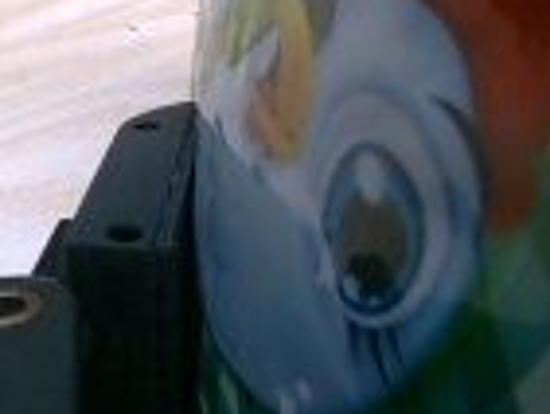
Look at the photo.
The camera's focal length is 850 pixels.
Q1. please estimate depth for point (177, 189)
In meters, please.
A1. The camera is separated from point (177, 189) by 0.095 m.

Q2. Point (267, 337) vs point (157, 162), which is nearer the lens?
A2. Looking at point (267, 337) and point (157, 162), what sits nearer the lens is point (267, 337).

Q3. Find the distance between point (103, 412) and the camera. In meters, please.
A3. Point (103, 412) sits 0.089 m from the camera.

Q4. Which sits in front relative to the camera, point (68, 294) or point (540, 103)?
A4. In the depth comparison of point (68, 294) and point (540, 103), the closer one is point (540, 103).

